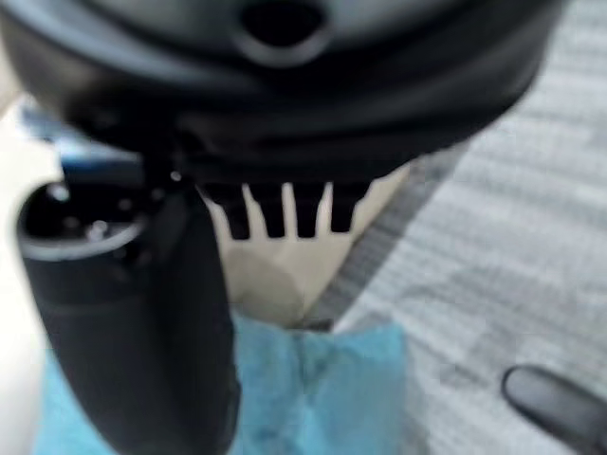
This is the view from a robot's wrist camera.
Question: What's the 3D distance the spot at pixel (x=140, y=290) to the spot at pixel (x=119, y=371)? Give it in centimetres.
Answer: 2.1

Question: Tell me the distance between the camera and the spot at pixel (x=140, y=290). Give it in centimetres.
Answer: 5.7

Question: Taking 3.1 cm as the threshold, is the spot at pixel (x=119, y=371) beyond it from the camera?
Answer: yes

Question: Tell me if the spot at pixel (x=201, y=390) is nearer to the camera than 3.7 cm.
Answer: no

